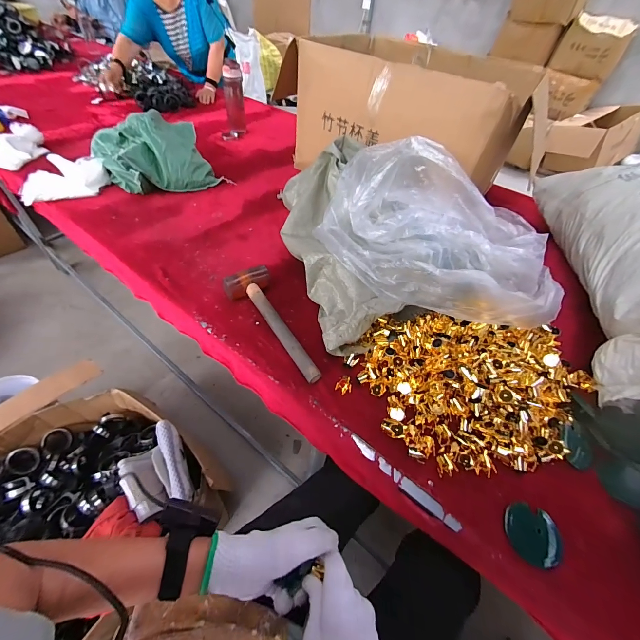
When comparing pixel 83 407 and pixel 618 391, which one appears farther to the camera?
pixel 83 407

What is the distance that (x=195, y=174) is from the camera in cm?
99.7

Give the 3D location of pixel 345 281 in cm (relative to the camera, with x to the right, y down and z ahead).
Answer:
(5.1, -7.7, 60.9)

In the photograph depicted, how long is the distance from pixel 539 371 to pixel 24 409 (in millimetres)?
1309

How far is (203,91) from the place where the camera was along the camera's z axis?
1.705 metres

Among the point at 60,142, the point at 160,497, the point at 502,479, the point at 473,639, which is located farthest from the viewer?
the point at 60,142

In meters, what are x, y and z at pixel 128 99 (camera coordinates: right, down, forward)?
(-0.999, -1.149, 1.580)

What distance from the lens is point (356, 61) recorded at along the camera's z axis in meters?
0.851

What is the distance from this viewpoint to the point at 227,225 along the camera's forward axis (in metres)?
0.911

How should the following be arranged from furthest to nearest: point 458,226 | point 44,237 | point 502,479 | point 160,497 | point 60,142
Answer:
point 44,237 > point 60,142 > point 160,497 > point 458,226 > point 502,479

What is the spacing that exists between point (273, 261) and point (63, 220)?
670mm

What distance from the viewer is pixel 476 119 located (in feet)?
2.507

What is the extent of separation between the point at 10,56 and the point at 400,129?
2.471 meters

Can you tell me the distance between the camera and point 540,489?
47.1 centimetres

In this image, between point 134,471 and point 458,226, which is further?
point 134,471

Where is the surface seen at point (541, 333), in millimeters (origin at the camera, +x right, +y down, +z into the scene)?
(484, 30, 662)

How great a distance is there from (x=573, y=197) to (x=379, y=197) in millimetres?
656

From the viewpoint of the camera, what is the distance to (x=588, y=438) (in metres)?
0.528

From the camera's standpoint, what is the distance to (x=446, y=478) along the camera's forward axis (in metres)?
0.471

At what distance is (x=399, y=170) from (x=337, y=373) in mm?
428

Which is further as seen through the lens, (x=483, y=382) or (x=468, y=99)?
(x=468, y=99)

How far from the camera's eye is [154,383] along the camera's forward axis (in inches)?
52.93

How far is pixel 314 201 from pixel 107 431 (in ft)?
3.025
